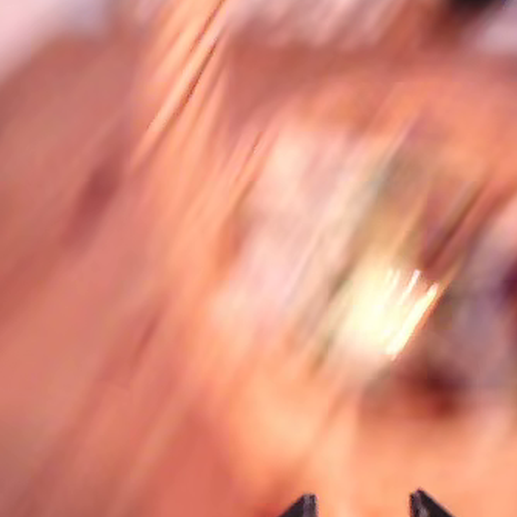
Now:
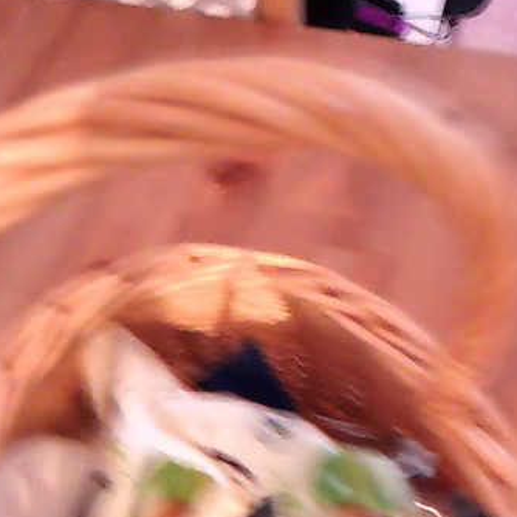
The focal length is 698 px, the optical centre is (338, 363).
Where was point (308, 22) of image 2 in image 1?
out of view
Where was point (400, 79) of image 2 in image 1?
out of view
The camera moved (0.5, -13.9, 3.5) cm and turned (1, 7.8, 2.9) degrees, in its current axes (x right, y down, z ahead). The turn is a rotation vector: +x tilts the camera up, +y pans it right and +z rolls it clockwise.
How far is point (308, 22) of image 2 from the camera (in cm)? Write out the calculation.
Match in image 1: out of view, so can't triangulate
Estimated depth: about 52.7 cm
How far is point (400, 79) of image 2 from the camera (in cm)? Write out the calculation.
Match in image 1: out of view, so can't triangulate
Estimated depth: about 48.4 cm
